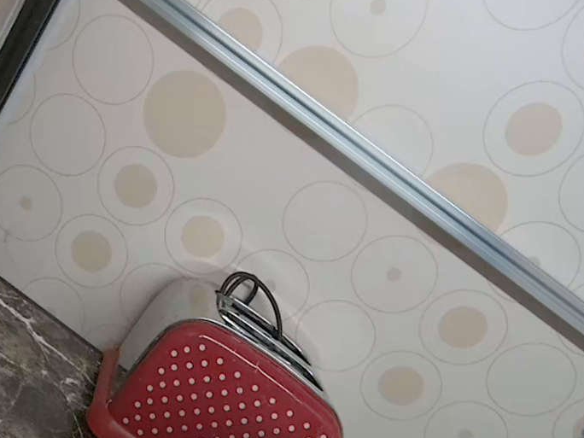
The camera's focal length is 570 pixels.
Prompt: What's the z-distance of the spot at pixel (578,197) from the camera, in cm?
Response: Estimated at 79.8 centimetres.

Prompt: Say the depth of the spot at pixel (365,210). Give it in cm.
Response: Somewhere near 78.3 centimetres.

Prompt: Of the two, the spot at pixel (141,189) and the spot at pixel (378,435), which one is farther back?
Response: The more distant is the spot at pixel (378,435).

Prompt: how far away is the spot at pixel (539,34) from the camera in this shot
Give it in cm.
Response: It's roughly 73.1 centimetres from the lens.

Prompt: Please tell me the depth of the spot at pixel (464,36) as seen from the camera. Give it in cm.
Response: That's 72.3 centimetres.

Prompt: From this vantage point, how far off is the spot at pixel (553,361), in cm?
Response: Somewhere near 87.0 centimetres.

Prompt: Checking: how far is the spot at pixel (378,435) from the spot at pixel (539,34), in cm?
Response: I'd say 53.0 centimetres.

